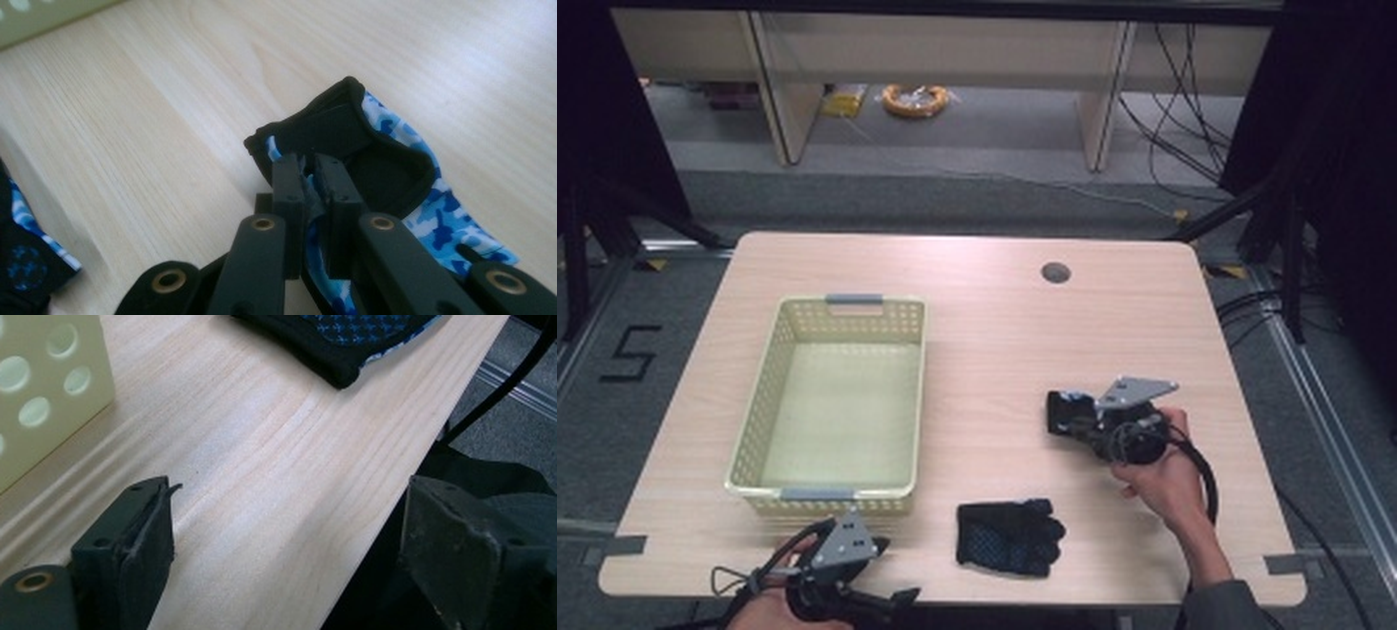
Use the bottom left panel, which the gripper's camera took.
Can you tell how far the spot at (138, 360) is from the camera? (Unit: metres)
Its depth is about 0.141 metres.

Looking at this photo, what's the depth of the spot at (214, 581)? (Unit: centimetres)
Depth: 10.9 centimetres.

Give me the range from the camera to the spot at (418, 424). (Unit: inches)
Roughly 5.9 inches.

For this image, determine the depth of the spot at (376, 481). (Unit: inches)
About 5.3 inches from the camera.

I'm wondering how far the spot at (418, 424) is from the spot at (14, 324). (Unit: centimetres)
About 13.5 centimetres.

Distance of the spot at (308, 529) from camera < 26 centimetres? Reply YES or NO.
YES.

